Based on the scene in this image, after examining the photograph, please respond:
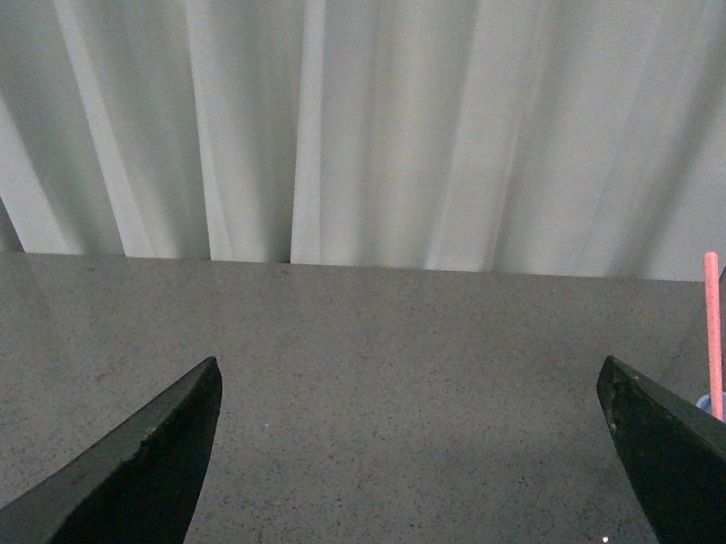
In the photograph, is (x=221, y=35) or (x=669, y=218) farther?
(x=669, y=218)

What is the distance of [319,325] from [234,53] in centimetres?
33.3

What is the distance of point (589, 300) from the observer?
610 mm

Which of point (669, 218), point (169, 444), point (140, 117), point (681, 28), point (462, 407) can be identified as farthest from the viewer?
point (669, 218)

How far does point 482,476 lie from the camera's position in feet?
1.237

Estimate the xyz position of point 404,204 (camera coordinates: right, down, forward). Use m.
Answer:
(0.058, -0.103, 0.632)

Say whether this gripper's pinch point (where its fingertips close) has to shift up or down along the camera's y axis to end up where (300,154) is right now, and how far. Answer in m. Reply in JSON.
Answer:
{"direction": "up", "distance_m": 0.178}

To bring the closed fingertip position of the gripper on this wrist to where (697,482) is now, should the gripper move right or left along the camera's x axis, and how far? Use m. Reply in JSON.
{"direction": "right", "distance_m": 0.046}

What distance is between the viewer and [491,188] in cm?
60.2

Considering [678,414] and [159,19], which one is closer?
[678,414]

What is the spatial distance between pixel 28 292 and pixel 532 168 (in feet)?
2.271

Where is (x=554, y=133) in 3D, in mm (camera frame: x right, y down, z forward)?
(239, -182, 562)

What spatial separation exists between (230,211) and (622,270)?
0.581 meters

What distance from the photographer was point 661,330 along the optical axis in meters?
0.560

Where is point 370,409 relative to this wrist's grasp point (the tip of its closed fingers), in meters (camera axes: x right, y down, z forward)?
(-0.001, 0.105, 0.336)

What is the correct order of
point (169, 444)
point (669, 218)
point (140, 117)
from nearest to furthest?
point (169, 444) < point (140, 117) < point (669, 218)

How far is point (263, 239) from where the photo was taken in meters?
0.661

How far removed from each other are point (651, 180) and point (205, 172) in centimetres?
59.1

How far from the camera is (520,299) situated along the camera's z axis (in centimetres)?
60.9

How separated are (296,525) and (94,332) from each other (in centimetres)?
35.1

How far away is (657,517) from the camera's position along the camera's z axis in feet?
0.270

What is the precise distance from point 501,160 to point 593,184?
0.126 metres

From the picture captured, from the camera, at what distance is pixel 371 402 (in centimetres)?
44.6

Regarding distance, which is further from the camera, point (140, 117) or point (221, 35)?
point (140, 117)

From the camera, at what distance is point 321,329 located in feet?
1.791

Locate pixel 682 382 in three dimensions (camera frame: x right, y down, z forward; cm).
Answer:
(34.2, 11.1, 48.0)

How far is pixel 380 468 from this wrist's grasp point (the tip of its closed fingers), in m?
0.314
